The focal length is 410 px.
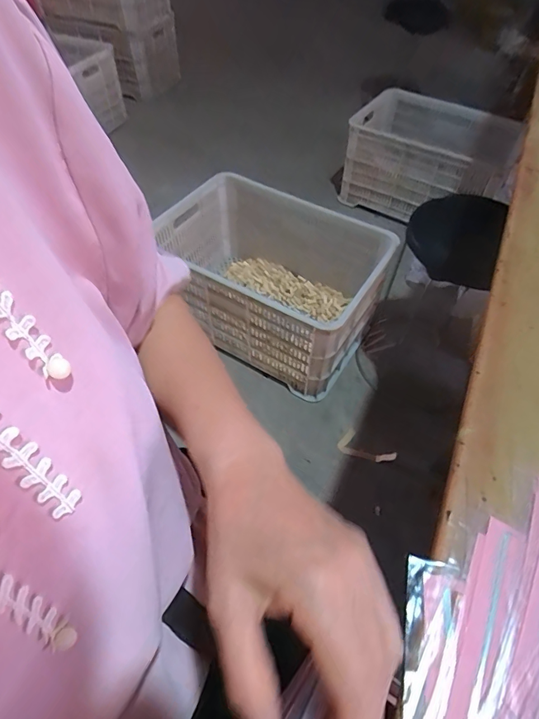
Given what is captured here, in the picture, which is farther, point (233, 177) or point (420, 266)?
point (420, 266)

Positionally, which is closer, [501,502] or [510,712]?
[510,712]

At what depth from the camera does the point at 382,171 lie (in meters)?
1.804

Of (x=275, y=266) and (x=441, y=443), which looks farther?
(x=275, y=266)

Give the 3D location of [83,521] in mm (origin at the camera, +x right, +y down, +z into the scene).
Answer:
(-94, 82, 208)

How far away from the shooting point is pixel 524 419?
314 millimetres

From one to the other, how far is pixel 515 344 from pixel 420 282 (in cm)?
127.7

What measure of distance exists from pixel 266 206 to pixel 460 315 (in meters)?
0.711

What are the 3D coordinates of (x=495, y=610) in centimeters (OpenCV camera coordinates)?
(12.4, 13.8, 22.6)

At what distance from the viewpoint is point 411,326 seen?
143.0 cm

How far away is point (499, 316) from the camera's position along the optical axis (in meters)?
0.376

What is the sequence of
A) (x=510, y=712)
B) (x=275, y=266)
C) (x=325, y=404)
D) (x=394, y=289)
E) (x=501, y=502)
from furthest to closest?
(x=394, y=289), (x=275, y=266), (x=325, y=404), (x=501, y=502), (x=510, y=712)

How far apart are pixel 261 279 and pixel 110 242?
4.038 ft

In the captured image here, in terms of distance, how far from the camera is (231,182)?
1.373 metres

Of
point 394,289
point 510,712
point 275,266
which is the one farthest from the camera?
point 394,289

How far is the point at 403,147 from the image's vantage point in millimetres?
1756

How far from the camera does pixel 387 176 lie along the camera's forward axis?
179.4cm

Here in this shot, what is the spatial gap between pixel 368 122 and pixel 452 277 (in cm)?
128.1

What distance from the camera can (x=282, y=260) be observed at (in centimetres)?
146.3

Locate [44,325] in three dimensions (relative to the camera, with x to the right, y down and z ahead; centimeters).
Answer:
(-10.4, -1.6, 19.1)

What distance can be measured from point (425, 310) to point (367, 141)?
86.5 cm

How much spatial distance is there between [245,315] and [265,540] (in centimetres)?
92.0

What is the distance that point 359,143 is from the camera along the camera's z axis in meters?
1.808
